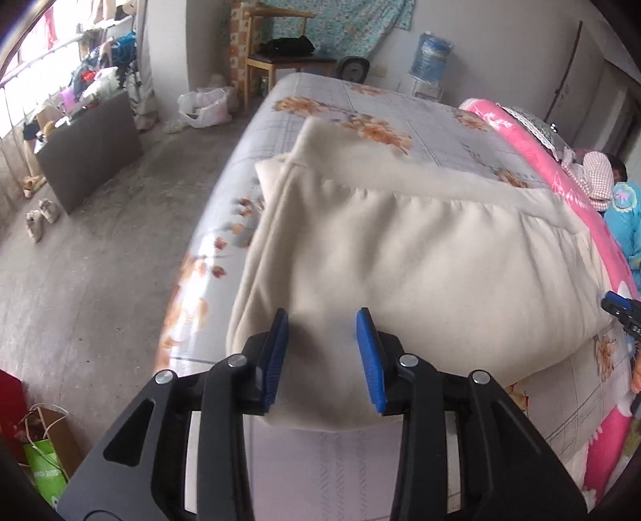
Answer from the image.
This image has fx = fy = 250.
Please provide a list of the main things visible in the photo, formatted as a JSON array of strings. ["bed", "floral bedding", "cream garment", "black gripper with blue tips", "wooden chair", "large water bottle", "white plastic bag", "pair of shoes", "paper bag", "teal patterned fabric"]
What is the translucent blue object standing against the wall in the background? A large water bottle
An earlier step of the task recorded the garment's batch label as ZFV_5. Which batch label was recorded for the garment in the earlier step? The recorded batch label was ZFV_5.
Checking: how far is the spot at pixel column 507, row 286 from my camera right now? Judging by eye, the spot at pixel column 507, row 286 is 134 mm from the camera.
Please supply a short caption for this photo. Robotic gripper facing a folded garment
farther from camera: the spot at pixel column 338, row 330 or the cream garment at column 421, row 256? Of the spot at pixel column 338, row 330 and the cream garment at column 421, row 256, the more remote from the camera is the cream garment at column 421, row 256.
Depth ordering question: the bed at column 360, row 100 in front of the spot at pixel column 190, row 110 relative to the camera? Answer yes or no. yes
